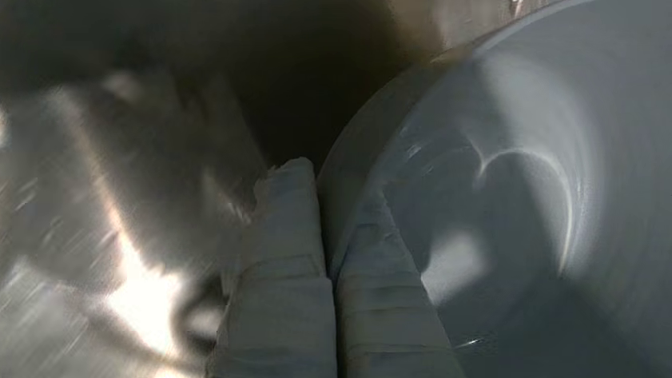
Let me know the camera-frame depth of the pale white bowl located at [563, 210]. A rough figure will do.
It's roughly 18 cm from the lens.
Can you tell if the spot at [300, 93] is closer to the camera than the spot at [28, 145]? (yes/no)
No.
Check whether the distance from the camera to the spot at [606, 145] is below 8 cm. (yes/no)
No.
